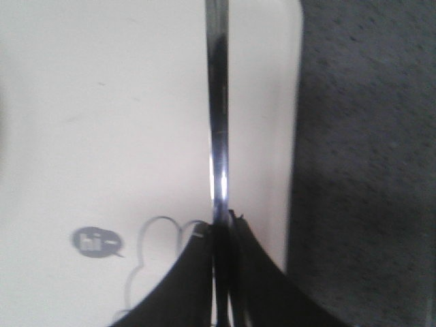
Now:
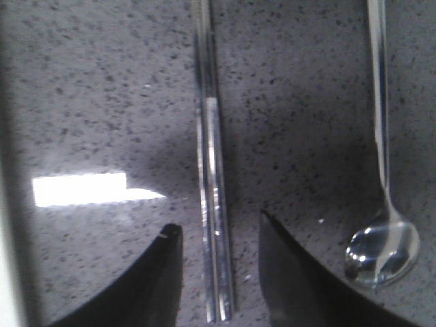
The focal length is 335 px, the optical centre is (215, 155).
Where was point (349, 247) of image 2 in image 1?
out of view
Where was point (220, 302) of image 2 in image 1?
out of view
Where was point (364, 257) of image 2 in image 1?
out of view
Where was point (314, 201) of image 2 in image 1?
out of view
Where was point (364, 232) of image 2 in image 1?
out of view
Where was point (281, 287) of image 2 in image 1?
on the gripper
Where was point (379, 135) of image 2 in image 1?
out of view
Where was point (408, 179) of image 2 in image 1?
out of view
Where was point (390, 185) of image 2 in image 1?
out of view
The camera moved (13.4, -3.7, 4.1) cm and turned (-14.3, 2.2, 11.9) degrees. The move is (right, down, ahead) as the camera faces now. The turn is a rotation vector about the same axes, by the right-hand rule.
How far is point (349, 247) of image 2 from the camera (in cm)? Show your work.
Same point in image 1: out of view, so can't triangulate
Estimated depth ≈ 17.2 cm
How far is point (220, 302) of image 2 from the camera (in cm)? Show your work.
Same point in image 1: out of view, so can't triangulate
Estimated depth ≈ 17.6 cm
